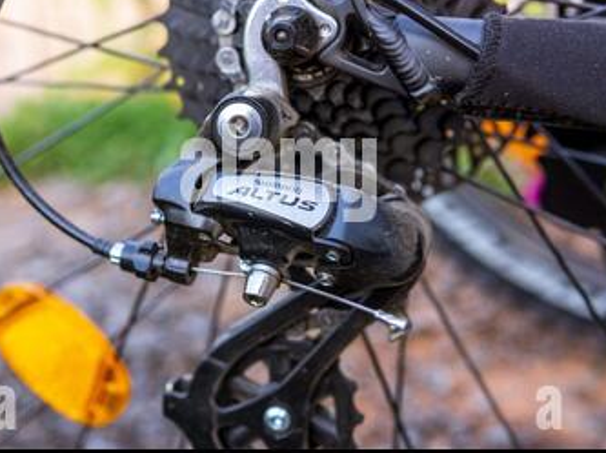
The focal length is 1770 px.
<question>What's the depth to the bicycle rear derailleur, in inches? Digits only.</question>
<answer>21.0</answer>
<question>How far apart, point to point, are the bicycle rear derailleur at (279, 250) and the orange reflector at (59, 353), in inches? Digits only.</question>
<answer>5.7</answer>
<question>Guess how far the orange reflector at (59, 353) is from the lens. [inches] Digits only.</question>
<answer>25.4</answer>
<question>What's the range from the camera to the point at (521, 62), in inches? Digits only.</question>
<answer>20.0</answer>
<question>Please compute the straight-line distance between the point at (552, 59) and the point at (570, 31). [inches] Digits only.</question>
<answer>0.4</answer>
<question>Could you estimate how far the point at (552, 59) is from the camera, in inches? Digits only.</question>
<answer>20.0</answer>
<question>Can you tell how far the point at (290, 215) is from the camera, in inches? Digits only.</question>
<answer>20.7</answer>
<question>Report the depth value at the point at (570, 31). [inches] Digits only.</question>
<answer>20.0</answer>
